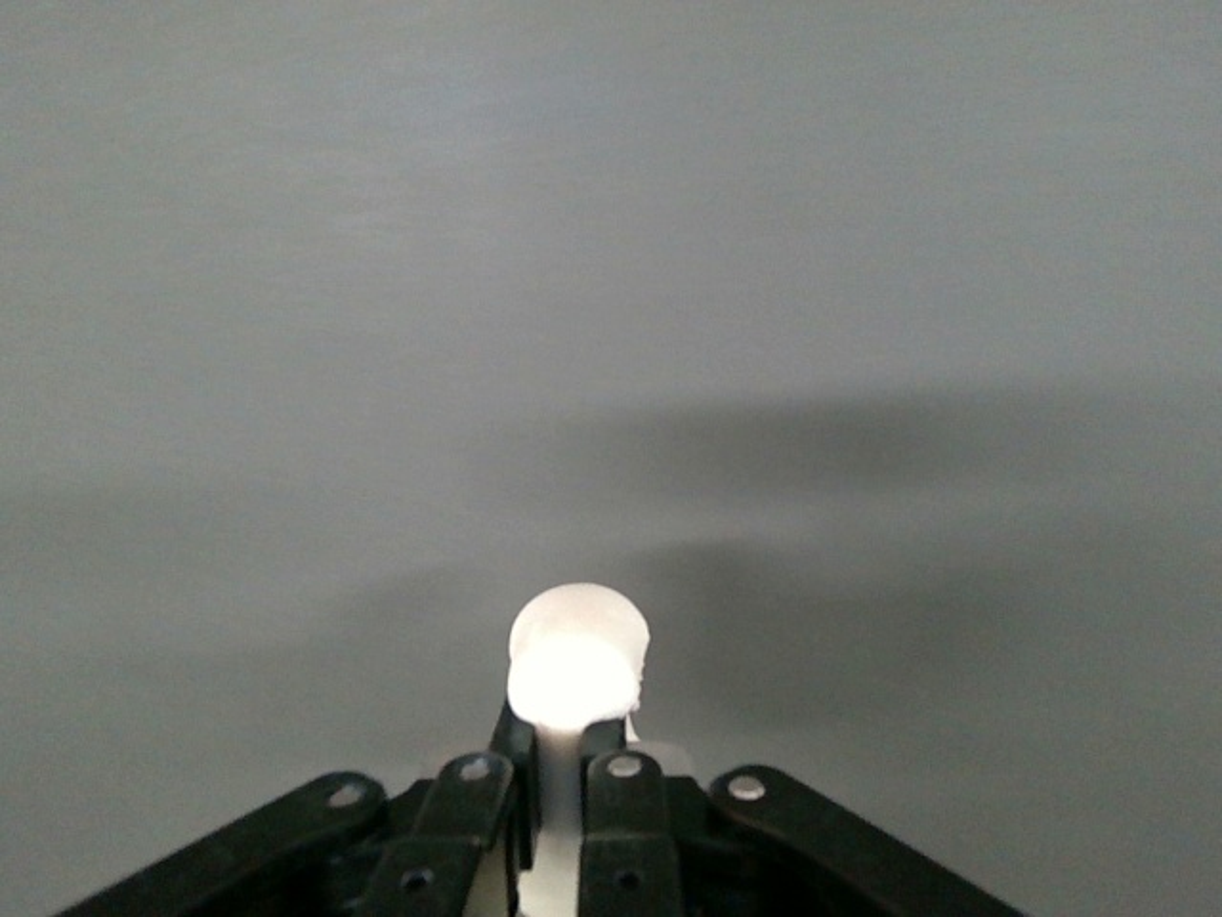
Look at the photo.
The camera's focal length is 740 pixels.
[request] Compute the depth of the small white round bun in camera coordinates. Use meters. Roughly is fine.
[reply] approx. 0.14 meters
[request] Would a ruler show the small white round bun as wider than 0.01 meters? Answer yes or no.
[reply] yes
